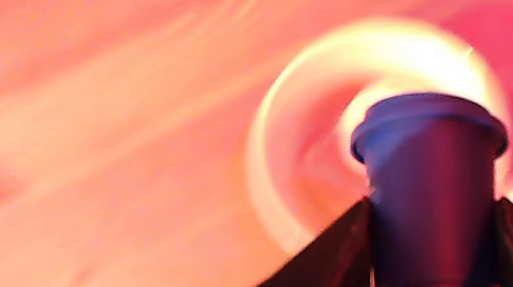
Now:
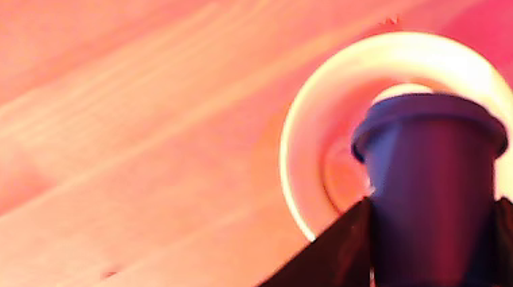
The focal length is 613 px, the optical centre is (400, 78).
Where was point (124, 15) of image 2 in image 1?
[106, 21]
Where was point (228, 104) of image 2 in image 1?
[207, 110]
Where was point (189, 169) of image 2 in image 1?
[164, 175]
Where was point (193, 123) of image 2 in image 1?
[170, 129]
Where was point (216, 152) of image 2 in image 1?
[193, 159]
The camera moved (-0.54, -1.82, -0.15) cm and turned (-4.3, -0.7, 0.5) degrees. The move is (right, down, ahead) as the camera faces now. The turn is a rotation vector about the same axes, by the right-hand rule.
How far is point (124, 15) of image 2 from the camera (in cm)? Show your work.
In image 1: (106, 21)
Lens distortion: small
With the camera's turn undone = (106, 21) rotated by (4.3, 0.7, -0.5) degrees = (112, -23)
Disparity in y = -23 − 15 = -38 px
Pixels from centre = -23 − 78 = -101 px
Depth = (focal length × move down − pixels from centre × move ahead) / disparity = (613 × (-1.82) − (-101) × (-0.15)) / (-38) = (-1115.66 − 15.15) / (-38) = -1130.81 / (-38) = 29.8 cm
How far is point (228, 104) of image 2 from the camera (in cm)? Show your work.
In image 1: (207, 110)
Lens distortion: small
With the camera's turn undone = (207, 110) rotated by (4.3, 0.7, -0.5) degrees = (216, 66)
Disparity in y = 66 − 104 = -38 px
Pixels from centre = 66 − 78 = -12 px
Depth = (focal length × move down − pixels from centre × move ahead) / disparity = (613 × (-1.82) − (-12) × (-0.15)) / (-38) = (-1115.66 − 1.8) / (-38) = -1117.46 / (-38) = 29.4 cm
